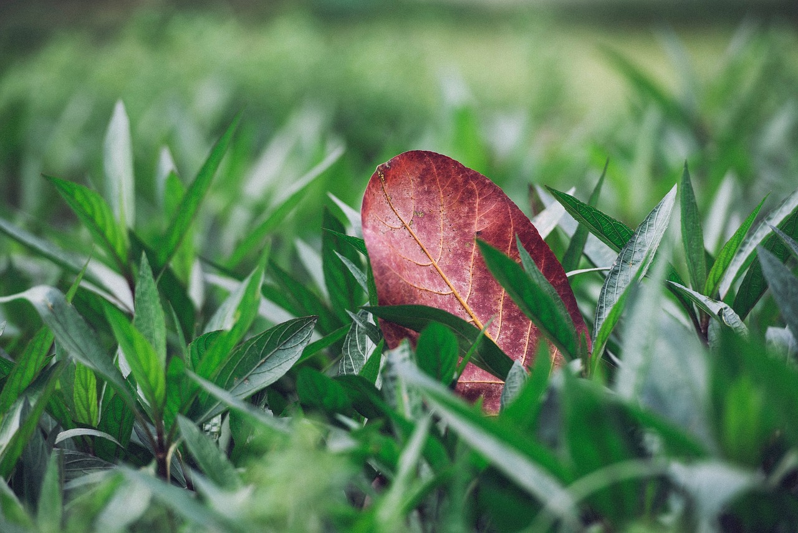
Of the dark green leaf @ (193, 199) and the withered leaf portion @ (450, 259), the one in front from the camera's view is the withered leaf portion.
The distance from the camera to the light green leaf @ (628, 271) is 27cm.
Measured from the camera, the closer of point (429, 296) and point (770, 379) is point (770, 379).
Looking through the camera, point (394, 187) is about 27cm away.
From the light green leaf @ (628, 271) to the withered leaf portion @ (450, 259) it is 6cm.
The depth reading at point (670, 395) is 22cm.
